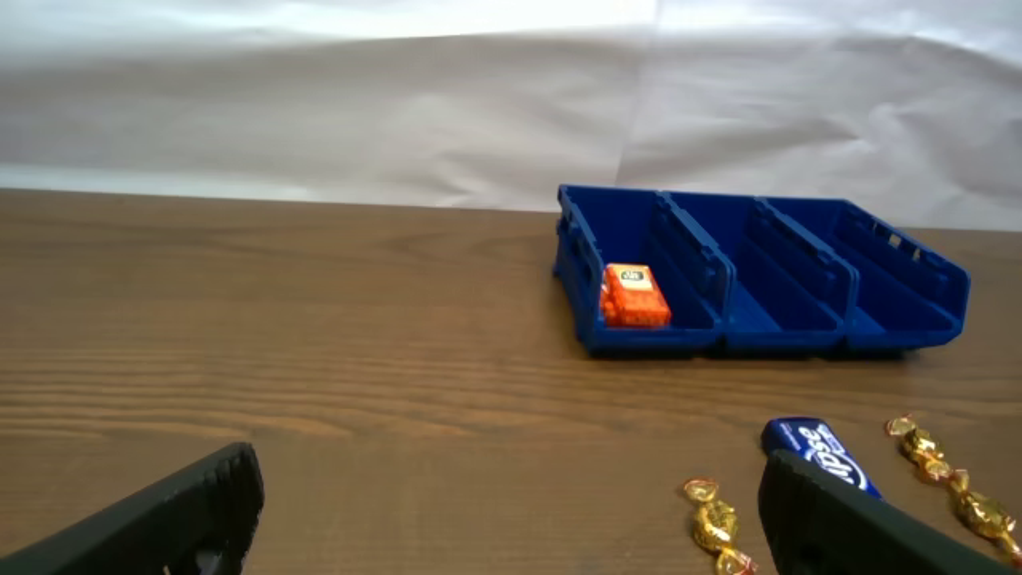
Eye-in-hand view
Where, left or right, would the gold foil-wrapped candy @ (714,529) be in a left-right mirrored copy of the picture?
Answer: left
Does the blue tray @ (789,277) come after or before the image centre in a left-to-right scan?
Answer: after
